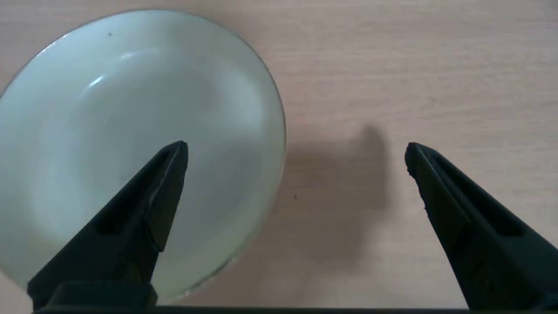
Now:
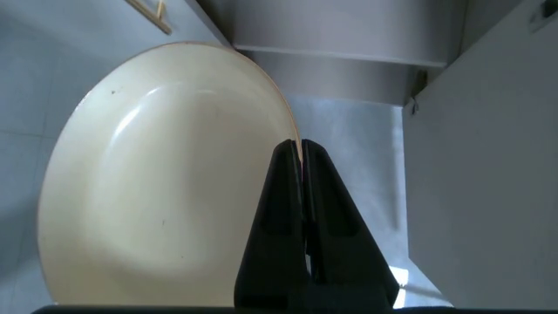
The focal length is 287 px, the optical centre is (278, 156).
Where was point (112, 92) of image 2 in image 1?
moved
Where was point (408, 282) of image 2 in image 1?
out of view
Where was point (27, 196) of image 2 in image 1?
out of view
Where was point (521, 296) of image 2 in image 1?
out of view
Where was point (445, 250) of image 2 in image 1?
out of view
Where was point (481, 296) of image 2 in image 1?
out of view
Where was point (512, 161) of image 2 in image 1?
out of view
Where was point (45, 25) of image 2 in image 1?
out of view
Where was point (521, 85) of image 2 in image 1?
out of view
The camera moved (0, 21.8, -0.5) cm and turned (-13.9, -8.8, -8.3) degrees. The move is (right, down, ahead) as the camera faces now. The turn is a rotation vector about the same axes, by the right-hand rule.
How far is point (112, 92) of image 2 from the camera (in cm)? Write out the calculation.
In image 1: it moved, so can't triangulate
Depth ≈ 15.8 cm
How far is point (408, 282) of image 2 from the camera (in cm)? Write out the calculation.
In image 1: out of view, so can't triangulate
Depth ≈ 81.6 cm
